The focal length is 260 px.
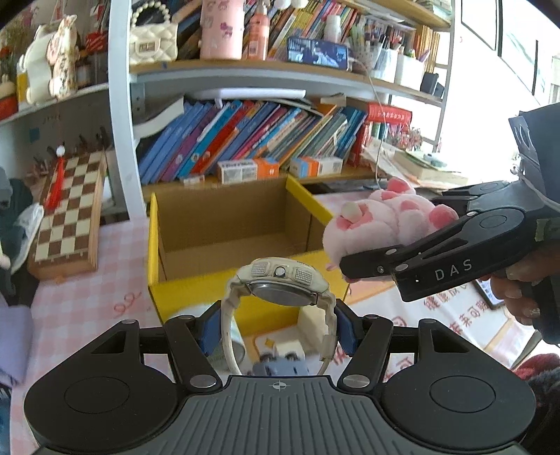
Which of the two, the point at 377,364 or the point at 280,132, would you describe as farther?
the point at 280,132

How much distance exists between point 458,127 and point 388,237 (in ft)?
2.845

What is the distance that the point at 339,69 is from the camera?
516mm

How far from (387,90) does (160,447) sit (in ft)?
3.039

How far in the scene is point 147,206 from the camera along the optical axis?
552mm

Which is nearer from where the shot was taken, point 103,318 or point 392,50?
point 103,318

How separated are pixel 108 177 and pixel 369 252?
602mm

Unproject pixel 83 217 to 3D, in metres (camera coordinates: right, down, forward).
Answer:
(-0.355, -0.044, 0.371)

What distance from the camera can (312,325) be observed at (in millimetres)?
293

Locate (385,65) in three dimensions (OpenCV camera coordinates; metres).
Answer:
(0.272, -0.459, 0.525)

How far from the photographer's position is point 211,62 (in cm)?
41.9

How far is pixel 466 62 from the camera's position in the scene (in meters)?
0.567

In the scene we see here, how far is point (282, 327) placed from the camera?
1.079 feet

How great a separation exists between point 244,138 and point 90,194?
381 millimetres

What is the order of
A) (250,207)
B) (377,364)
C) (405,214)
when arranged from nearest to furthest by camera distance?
(377,364) < (405,214) < (250,207)

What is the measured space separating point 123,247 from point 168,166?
0.238m

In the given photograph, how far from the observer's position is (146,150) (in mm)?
537

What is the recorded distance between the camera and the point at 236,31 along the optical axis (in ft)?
1.247

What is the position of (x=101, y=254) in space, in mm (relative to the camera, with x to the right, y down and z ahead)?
(-340, 25, 410)

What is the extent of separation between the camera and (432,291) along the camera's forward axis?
0.120 metres

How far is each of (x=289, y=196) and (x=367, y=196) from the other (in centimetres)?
33.3

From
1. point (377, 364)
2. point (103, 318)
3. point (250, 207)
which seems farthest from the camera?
point (250, 207)

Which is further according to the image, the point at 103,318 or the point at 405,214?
the point at 103,318
